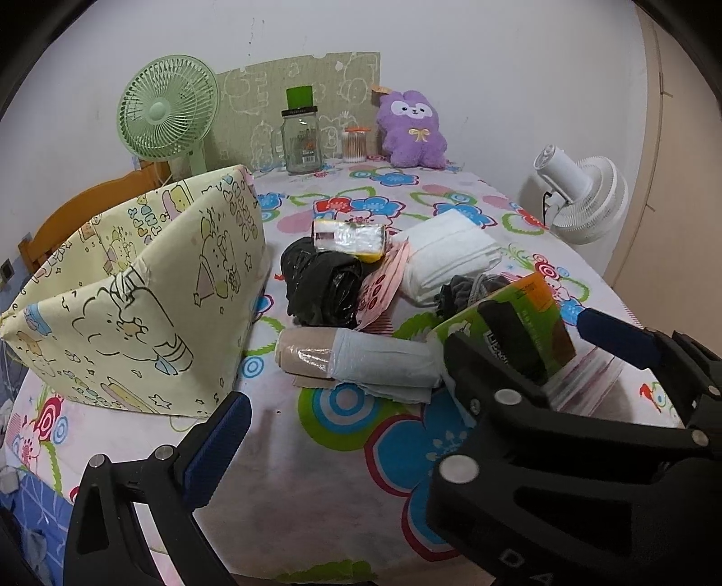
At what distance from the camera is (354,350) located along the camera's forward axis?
0.15m

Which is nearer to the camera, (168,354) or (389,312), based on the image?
(168,354)

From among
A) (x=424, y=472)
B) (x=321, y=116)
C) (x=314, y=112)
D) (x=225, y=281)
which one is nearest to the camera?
(x=424, y=472)

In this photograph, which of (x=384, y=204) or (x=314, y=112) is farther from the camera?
(x=314, y=112)

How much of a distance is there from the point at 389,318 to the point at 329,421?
81 millimetres

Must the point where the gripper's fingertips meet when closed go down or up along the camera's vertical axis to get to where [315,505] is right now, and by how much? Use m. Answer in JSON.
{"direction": "down", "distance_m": 0.050}

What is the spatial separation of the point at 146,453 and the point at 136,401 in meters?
0.03

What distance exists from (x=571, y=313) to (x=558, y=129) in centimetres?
80.0

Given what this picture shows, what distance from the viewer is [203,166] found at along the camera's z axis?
46.4cm

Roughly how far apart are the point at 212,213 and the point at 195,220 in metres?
0.02

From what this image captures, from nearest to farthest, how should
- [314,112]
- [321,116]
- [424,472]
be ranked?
1. [424,472]
2. [314,112]
3. [321,116]

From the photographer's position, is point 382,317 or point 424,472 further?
point 382,317

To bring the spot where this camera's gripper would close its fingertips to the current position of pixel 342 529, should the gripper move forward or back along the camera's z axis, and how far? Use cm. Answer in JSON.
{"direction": "back", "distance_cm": 3.7}

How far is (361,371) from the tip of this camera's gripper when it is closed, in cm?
1.4

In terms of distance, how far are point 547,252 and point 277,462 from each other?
0.31 meters

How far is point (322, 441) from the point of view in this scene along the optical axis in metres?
0.13

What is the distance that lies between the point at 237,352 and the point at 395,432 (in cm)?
10.2

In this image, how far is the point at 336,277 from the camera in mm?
156

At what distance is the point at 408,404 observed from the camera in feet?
0.46

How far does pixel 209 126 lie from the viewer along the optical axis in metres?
0.36

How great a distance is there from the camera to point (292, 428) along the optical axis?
131 millimetres

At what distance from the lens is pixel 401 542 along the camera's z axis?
0.09m

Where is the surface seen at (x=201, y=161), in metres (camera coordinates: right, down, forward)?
(-0.350, -0.331, 0.453)

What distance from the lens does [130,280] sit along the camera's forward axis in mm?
70

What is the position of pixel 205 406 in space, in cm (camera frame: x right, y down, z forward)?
(-8.0, 4.6, 11.9)

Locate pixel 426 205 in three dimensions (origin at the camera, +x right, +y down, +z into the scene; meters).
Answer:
(0.082, -0.145, 0.339)

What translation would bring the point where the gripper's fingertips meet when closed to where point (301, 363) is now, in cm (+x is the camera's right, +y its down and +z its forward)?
(-3.4, -0.8, 1.8)
